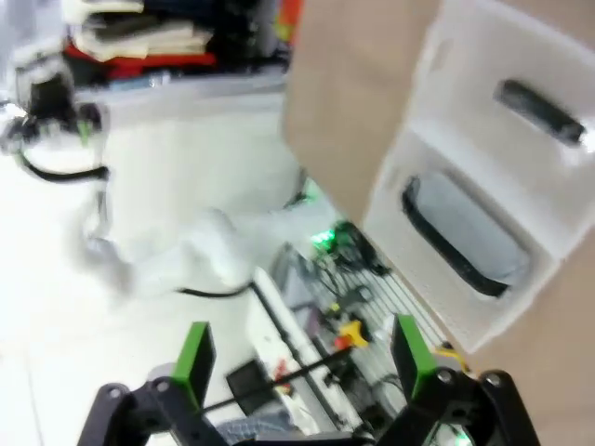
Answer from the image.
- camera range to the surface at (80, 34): 109.7 cm
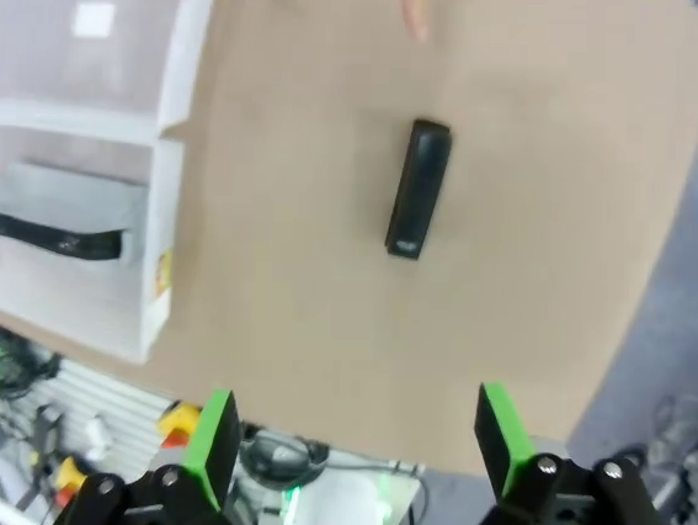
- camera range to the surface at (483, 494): 154.7 cm
